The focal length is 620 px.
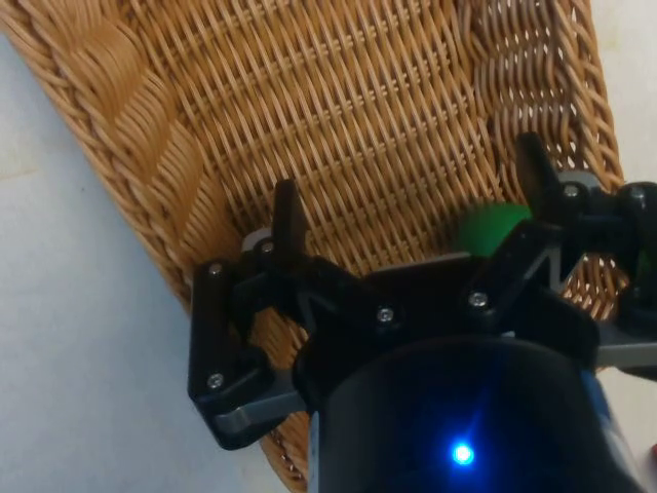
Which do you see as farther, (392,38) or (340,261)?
(340,261)

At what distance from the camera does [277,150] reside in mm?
280

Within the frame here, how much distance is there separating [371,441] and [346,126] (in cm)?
19.6

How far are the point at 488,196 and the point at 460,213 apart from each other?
0.015m

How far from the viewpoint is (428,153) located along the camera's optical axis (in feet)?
0.962

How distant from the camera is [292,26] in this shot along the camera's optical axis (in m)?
0.264

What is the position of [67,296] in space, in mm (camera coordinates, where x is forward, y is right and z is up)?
(300, -126, -18)

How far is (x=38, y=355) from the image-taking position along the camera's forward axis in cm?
31.0

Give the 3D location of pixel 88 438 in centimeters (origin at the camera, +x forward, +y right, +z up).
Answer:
(33.5, -12.8, -9.6)

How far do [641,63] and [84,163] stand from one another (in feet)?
0.877

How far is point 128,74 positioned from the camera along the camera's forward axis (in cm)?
23.1

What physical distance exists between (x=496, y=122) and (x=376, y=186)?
0.203 ft

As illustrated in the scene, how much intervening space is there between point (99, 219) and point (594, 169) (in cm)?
21.9

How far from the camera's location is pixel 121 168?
21.5cm

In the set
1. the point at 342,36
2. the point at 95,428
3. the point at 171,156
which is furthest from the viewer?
the point at 95,428

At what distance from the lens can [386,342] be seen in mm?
133

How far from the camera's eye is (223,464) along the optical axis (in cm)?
35.9

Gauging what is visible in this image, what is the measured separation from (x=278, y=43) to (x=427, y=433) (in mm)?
203

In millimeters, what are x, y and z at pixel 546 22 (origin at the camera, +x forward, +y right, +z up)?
(244, 84, 91)

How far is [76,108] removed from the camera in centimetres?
20.7

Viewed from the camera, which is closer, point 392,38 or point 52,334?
point 392,38

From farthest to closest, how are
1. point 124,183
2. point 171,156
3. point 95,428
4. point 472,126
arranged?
1. point 95,428
2. point 472,126
3. point 171,156
4. point 124,183

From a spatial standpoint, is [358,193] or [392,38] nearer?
[392,38]
